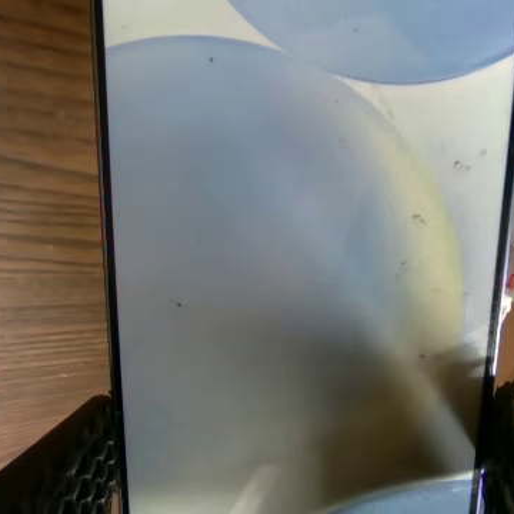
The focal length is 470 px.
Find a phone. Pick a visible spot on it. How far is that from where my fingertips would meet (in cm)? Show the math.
Where the fingertips would meet: pixel (278, 422), depth ≈ 9.5 cm
Phone: pixel (307, 119), depth ≈ 7.8 cm
Ahead = object depth − fingertip depth = 7.8 − 9.5 = -1.7 cm
Right of the fingertips ≈ 0.5 cm
Down from the fingertips ≈ -5.7 cm
Total distance = √(ahead² + right² + down²) = √((-1.7)² + 0.5² + (-5.7)²) = 6.0 cm
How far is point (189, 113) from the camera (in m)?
0.077
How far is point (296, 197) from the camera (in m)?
0.082
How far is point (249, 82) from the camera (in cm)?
7.6
